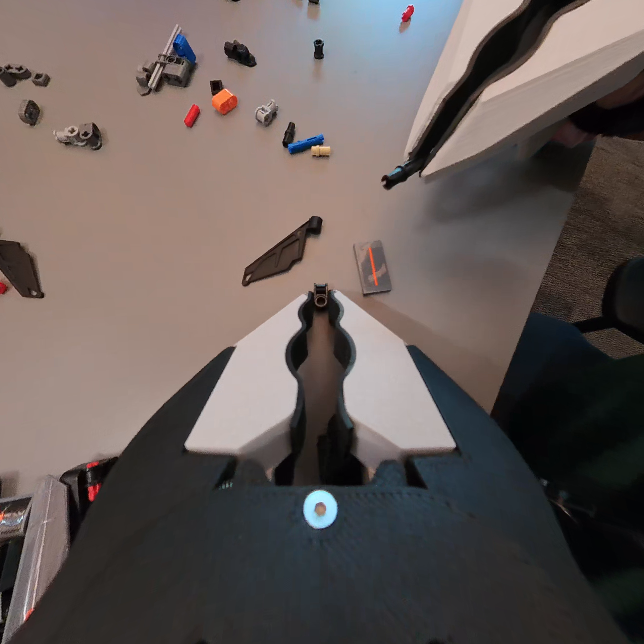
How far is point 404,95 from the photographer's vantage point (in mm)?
189

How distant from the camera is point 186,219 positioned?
16.5 cm

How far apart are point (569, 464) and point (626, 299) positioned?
0.565 feet

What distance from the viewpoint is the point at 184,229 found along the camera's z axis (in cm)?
16.4

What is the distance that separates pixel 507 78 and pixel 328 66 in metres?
0.164

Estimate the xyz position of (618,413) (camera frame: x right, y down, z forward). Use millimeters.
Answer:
(165, 51, 151)

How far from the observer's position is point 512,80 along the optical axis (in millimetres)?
81

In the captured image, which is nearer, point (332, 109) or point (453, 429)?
point (453, 429)

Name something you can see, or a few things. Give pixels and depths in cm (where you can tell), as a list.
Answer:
- black pin [398, 172]: 9.3 cm
- black panel [279, 253]: 15.7 cm
- grey tile [371, 266]: 15.7 cm
- small black connector [319, 295]

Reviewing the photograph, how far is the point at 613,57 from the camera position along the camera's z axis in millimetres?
74

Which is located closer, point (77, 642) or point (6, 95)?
point (77, 642)

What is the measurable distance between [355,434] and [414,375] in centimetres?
2.7

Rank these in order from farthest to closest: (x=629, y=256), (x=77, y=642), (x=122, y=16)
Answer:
(x=629, y=256)
(x=122, y=16)
(x=77, y=642)

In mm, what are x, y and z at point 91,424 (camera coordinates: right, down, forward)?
(-118, 53, 138)

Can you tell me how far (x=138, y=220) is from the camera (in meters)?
0.164

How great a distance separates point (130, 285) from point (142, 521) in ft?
0.464

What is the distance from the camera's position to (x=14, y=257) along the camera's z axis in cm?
15.4

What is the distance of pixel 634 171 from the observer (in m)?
1.084
